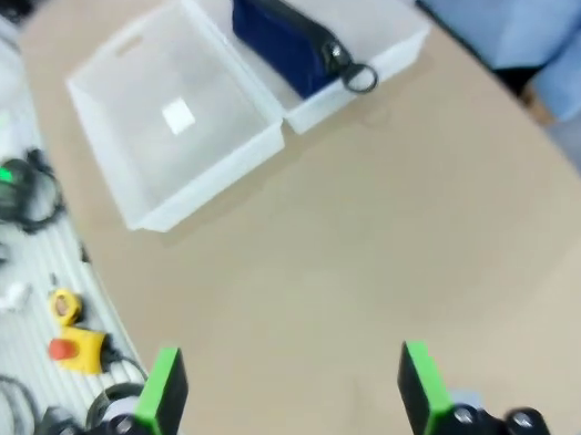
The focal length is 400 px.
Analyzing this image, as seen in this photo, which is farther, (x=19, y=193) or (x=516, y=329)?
(x=19, y=193)

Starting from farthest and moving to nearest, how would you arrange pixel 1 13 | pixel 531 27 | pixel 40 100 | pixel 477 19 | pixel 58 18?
pixel 1 13, pixel 58 18, pixel 40 100, pixel 477 19, pixel 531 27

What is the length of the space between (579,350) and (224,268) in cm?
44.4

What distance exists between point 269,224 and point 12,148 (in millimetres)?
715

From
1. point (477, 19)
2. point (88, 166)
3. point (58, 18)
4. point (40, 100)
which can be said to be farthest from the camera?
point (58, 18)

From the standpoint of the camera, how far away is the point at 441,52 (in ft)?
1.62

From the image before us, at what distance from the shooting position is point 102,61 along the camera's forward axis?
52.6 cm

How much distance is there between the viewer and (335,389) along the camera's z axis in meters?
0.42

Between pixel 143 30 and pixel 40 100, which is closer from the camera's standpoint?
pixel 143 30

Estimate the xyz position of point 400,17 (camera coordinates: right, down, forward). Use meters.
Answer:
(0.139, -0.254, 0.454)

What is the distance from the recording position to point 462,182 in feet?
1.47

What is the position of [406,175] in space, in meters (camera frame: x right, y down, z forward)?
(0.137, -0.051, 0.463)

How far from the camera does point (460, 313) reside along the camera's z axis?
16.22 inches

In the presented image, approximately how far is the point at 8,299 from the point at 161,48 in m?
0.56

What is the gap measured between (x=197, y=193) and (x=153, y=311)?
16.3cm

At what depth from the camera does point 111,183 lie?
45.3 cm

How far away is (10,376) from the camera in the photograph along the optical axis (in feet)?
2.13

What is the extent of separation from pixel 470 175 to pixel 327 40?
0.748 feet

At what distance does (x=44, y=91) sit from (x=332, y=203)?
0.57 m

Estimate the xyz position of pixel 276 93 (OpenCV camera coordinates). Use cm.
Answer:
(-1.8, -16.6, 52.1)

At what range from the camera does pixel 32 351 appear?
0.65 meters

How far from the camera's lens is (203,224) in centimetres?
49.8

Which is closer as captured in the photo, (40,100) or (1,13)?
(40,100)
